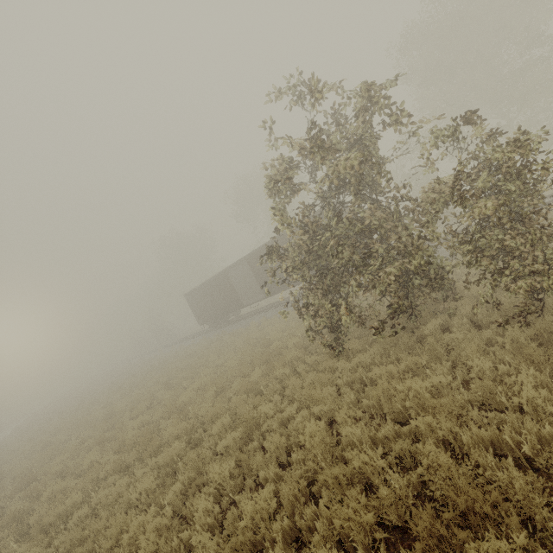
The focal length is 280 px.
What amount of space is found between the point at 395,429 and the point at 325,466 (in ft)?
4.51

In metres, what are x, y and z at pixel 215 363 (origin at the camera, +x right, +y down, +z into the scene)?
(-3.48, 4.96, 15.79)

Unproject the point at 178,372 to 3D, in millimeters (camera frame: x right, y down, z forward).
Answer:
(-6296, 6185, 17750)

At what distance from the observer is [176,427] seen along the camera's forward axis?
9.12 m

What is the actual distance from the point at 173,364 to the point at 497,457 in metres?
21.7

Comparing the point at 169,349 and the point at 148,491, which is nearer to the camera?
the point at 148,491

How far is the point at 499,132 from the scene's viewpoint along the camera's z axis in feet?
17.6

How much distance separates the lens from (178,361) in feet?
72.1

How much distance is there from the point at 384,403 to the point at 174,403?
10.2 meters

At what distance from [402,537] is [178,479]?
4969mm

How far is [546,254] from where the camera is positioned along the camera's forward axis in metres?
4.75

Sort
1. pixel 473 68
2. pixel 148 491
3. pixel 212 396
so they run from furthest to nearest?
pixel 473 68, pixel 212 396, pixel 148 491

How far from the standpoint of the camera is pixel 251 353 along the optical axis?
45.9 ft

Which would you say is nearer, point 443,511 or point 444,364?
point 443,511

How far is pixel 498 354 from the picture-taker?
16.6ft

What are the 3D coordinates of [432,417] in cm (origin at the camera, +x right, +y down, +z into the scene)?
(242, 219, 429)

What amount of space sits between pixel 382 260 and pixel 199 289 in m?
22.6

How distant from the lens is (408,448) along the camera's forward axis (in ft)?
15.0

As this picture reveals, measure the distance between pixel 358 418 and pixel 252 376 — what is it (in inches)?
224

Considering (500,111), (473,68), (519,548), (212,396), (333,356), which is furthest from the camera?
(500,111)

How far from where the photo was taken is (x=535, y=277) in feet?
15.9

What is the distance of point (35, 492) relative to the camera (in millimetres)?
9695

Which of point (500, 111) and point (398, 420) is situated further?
point (500, 111)
